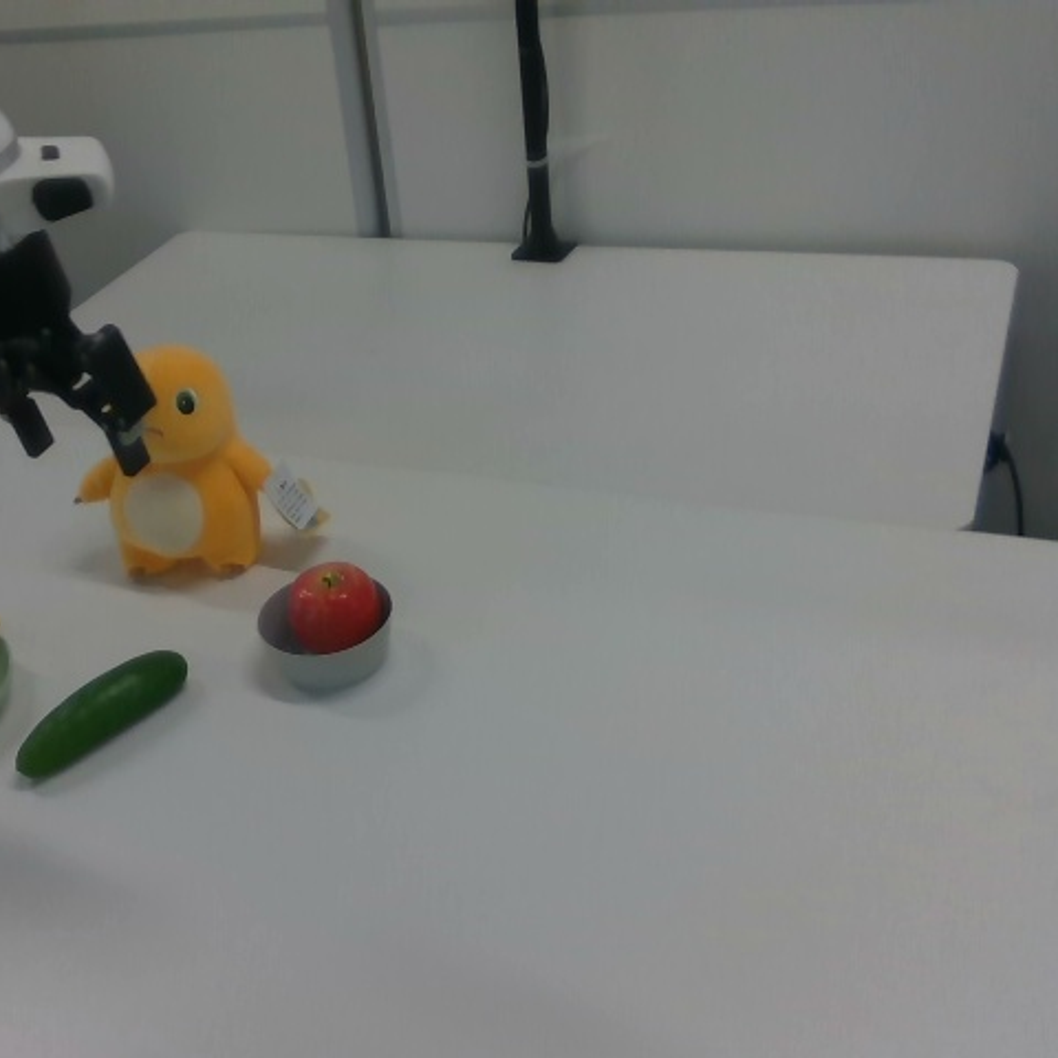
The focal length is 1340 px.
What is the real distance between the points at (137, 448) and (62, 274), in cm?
11.8
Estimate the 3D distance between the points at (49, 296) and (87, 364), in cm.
4.6
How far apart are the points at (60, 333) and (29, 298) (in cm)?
3.1
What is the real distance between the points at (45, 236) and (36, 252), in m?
0.01
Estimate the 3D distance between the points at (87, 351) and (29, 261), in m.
0.06
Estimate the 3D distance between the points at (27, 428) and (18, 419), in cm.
1.0
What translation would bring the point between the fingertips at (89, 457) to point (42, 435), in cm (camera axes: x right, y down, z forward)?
-3.6, -1.6, 2.2
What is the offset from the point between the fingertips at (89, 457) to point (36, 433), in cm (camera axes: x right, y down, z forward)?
-3.9, -1.7, 1.6
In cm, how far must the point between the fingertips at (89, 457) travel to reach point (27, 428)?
4.9
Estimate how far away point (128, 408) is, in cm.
81.7
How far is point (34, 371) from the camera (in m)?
0.82
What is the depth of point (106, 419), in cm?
83.1
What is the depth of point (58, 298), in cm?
80.6
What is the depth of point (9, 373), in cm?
84.7
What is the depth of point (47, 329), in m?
0.81
